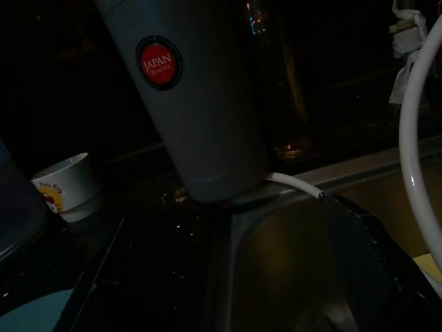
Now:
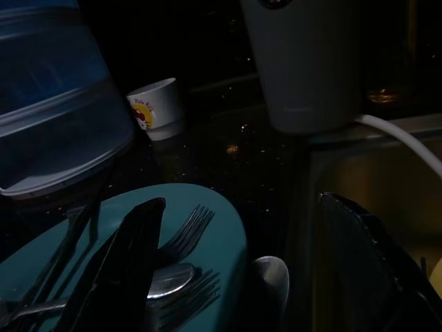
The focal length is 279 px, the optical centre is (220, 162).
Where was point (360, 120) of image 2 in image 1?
[271, 178]
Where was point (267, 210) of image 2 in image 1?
[177, 306]
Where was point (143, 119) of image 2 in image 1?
[53, 202]
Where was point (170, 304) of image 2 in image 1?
out of view
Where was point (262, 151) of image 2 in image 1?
[178, 226]
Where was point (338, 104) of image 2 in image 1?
[245, 168]
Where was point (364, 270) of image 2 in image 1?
on the gripper
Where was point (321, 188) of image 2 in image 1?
[244, 256]
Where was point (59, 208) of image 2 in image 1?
out of view
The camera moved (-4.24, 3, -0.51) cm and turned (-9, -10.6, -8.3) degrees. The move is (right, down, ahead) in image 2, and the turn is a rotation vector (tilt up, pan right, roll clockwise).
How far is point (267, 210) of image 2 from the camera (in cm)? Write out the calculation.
Same point in image 1: (177, 306)
Lens distortion: small
Without the rotation = (177, 306) rotated by (9, 10.6, 8.3) degrees = (214, 249)
Shift in x = 214 - 267 = -53 px
Pixels from centre = 214 - 220 = -6 px
Depth = (focal length * move right - pixels from centre * move ahead) / shift = (279 * (-4.24) - (-6) * (-0.51)) / (-53) = (-1182.96 - 3.06) / (-53) = -1186.02 / (-53) = 22.4 cm
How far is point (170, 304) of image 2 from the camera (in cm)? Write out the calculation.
Same point in image 1: out of view, so can't triangulate
Depth: about 15.0 cm
